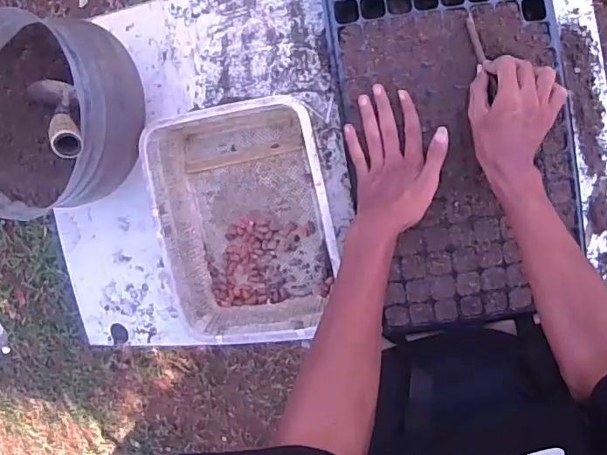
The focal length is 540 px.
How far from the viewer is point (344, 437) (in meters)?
0.398

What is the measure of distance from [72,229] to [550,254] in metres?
0.679

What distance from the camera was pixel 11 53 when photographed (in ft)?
1.988

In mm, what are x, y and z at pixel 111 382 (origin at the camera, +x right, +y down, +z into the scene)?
(-716, 597, 1858)

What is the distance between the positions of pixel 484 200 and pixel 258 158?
29.0cm

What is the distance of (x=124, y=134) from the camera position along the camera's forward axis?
0.630 m

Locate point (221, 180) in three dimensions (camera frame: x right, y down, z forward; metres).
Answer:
(-0.111, -0.061, 0.718)

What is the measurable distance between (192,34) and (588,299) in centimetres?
58.0

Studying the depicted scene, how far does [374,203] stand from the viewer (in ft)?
1.871

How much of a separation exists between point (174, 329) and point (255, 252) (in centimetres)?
19.7

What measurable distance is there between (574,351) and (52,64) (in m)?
0.673

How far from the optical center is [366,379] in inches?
17.67

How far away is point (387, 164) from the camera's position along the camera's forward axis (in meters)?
0.604

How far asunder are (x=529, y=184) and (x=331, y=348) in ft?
0.851

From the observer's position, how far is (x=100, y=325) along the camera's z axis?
0.824 metres

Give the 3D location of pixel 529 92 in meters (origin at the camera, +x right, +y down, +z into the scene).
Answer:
(0.236, -0.136, 0.511)

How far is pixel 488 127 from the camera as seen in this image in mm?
536

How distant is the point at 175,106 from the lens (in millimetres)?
708
